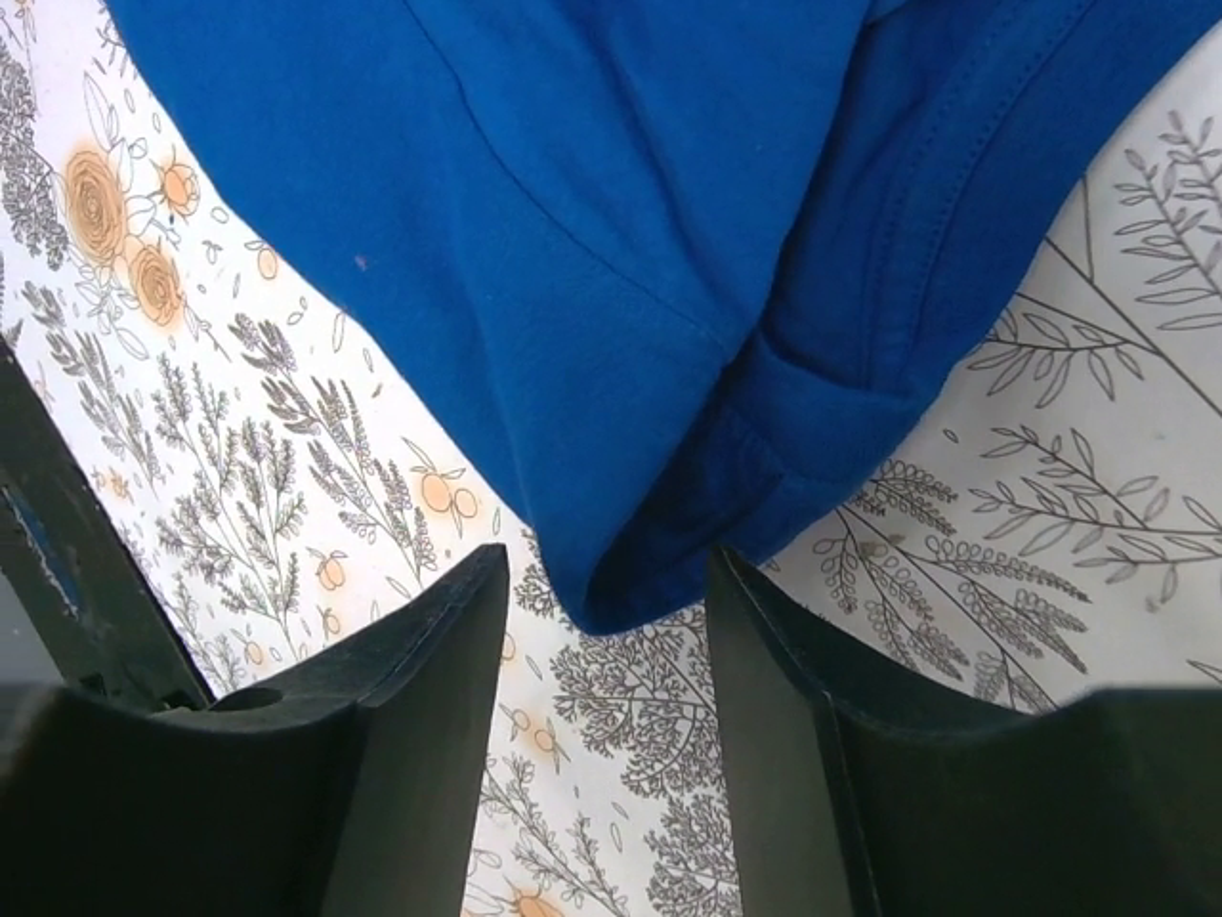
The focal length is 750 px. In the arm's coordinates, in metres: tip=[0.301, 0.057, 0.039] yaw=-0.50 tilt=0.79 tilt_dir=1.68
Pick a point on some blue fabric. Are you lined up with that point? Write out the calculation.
Blue fabric: at (680, 249)
Going straight down, the gripper lands at: (633, 545)
Error right in the picture ~ 0.010 m
Error up in the picture ~ 0.059 m
Picture right, in the arm's axes = (cos(yaw), sin(yaw)) = (cos(-0.50), sin(-0.50)) = (0.878, -0.479)
Picture up, in the arm's axes = (-sin(yaw), cos(yaw)) = (0.479, 0.878)
Move = error right * picture right + error up * picture up = 0.010 * (0.878, -0.479) + 0.059 * (0.479, 0.878) = (0.037, 0.047) m
New position = tip + move = (0.301, 0.057) + (0.037, 0.047) = (0.338, 0.104) m
Length of the move = sqrt(0.037**2 + 0.047**2) = 0.060 m
Lined up (within 0.02 m)? 0.060 >= 0.02, so no
